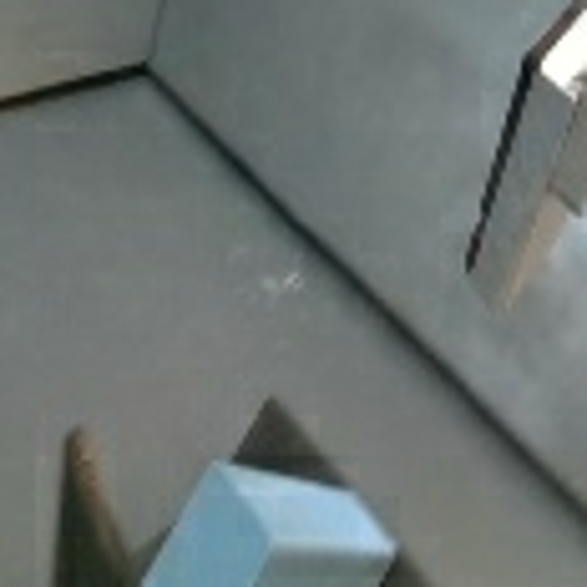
How far apart are the spot at pixel [240, 78] and the spot at pixel [139, 483] in real space, point to point? Give it in cm.

about 24 cm

Give me the depth of the spot at pixel [250, 113]. Give it in cm.

about 50 cm

In this image, is the spot at pixel [240, 78] over 30 cm away from the camera? Answer yes or no.

yes

depth from camera for the spot at pixel [321, 569]
Give it in cm.

about 24 cm

The spot at pixel [164, 387] and the spot at pixel [341, 174]: which one is nearer to the camera?

the spot at pixel [164, 387]

Camera distance of the spot at pixel [356, 574]? Give it in cm.

about 27 cm

What's the z-distance of the spot at pixel [139, 483] from the camera? Give it in cm.

about 33 cm

